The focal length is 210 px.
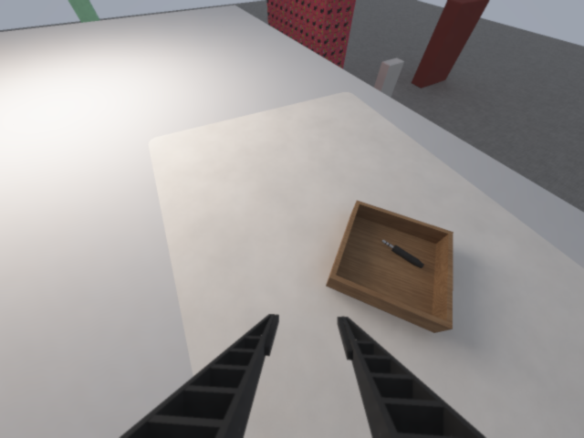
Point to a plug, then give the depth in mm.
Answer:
(404,255), 233 mm

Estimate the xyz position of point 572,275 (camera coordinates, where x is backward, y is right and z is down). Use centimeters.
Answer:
(-23.4, 31.0, 6.2)

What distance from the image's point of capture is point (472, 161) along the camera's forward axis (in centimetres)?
34.0

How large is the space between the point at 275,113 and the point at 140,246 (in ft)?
1.051

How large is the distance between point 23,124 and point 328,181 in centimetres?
54.3

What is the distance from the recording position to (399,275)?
22.8 centimetres

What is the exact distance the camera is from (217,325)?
7.86 inches

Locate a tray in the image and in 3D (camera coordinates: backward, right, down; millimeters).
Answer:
[395, 270], at (-230, 112, 56)

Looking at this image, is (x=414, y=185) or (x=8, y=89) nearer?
(x=414, y=185)

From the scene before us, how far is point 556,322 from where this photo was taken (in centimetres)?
20.7

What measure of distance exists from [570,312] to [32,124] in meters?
0.798

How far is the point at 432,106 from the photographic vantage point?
1682 mm

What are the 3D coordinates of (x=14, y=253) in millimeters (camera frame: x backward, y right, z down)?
(-237, -310, 38)

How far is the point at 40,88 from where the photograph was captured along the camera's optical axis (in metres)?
0.449

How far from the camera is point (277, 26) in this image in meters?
1.270

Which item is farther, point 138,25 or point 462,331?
point 138,25

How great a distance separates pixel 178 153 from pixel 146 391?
0.988 ft

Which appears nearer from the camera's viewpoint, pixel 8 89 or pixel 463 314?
pixel 463 314

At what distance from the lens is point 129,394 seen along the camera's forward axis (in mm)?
171
